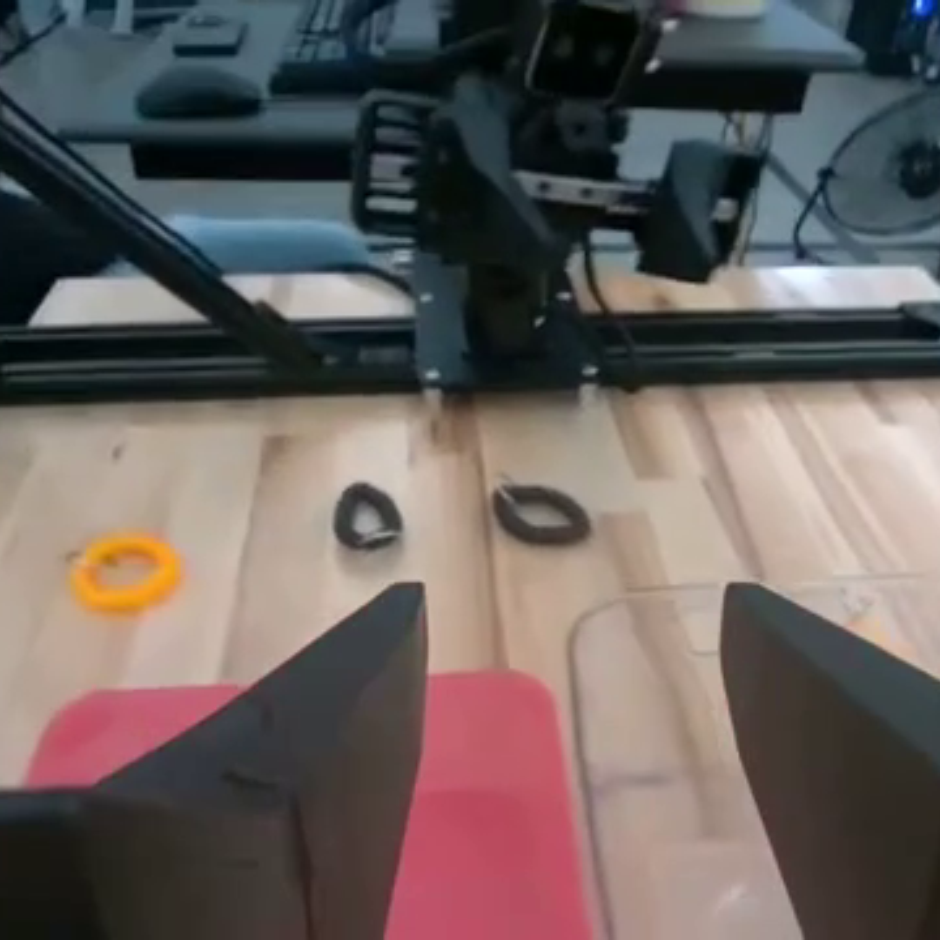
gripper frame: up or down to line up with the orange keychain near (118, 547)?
In the gripper's own frame, the vertical direction toward the orange keychain near (118, 547) is down.
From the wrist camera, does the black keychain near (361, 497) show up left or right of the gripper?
Aligning the TCP with the black keychain near (361, 497) requires a shift to the left.
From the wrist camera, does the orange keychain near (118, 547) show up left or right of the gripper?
Aligning the TCP with the orange keychain near (118, 547) requires a shift to the left.
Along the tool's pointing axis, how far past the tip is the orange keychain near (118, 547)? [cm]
The forward offset of the orange keychain near (118, 547) from the gripper's fingertips along the tool axis is 32.2 centimetres.
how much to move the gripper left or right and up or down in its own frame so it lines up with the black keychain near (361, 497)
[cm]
To center the black keychain near (361, 497) on the tool axis, the gripper moves 9.4 centimetres left and 13.1 centimetres down.
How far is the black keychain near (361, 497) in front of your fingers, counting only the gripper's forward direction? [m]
Measured along the approach axis, the fingertips are short of the black keychain near (361, 497) by 0.365 metres.
